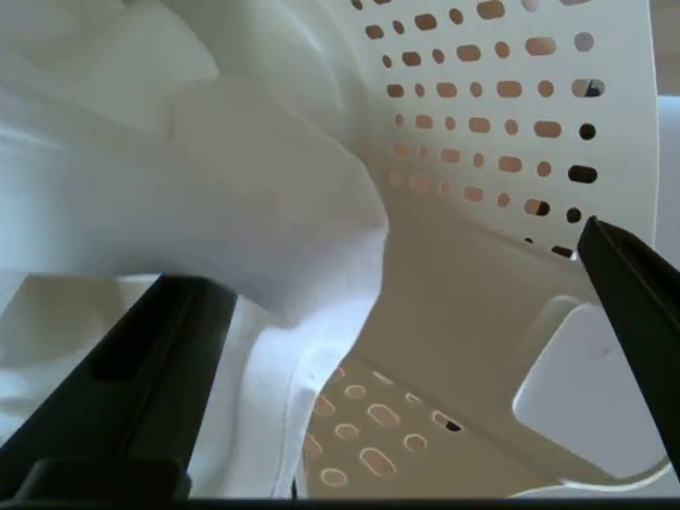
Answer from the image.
Estimate the distance between the camera and the spot at pixel [414, 384]. Answer: 32.9 cm
By how much does the camera's distance to the spot at pixel [621, 441] exceed its distance to the spot at pixel [604, 136]? Answer: 31.5 cm
Between the spot at pixel [371, 377] and the spot at pixel [415, 271], what's closest to the camera? Answer: the spot at pixel [371, 377]
Looking at this photo, what's the depth of the spot at pixel [615, 65]? Answer: 31.0 cm
What's the range from the camera to the spot at pixel [476, 267]? Answer: 40.0 cm
